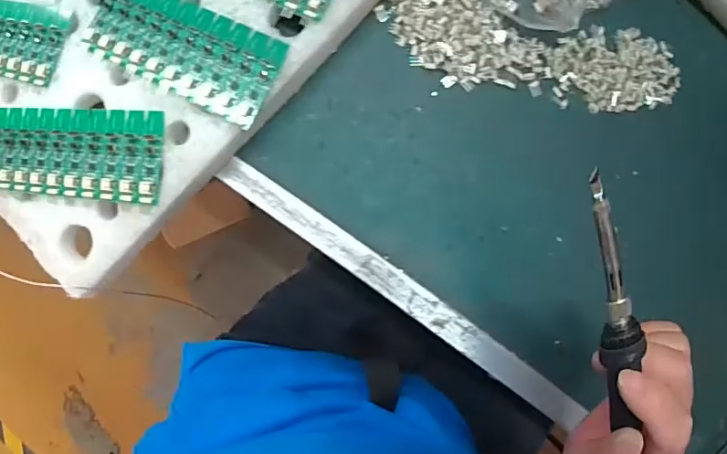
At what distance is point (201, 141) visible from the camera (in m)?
0.347

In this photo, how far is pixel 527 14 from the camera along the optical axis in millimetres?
375

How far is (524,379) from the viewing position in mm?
385

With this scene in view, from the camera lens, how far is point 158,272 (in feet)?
3.606

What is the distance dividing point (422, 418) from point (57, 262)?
11.79 inches

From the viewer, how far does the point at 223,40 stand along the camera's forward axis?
0.346 m

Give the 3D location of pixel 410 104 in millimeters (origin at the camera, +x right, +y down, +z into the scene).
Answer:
(35, -83, 387)

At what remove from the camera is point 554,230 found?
0.388 m

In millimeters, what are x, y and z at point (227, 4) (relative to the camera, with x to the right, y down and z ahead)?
(-87, -150, 350)

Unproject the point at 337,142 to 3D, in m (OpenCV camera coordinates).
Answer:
(-0.018, -0.057, 0.386)

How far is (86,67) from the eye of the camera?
34.5 cm

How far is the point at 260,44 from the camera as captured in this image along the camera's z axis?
0.349 meters

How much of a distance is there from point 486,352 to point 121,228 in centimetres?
26.7

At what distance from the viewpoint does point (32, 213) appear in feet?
1.128
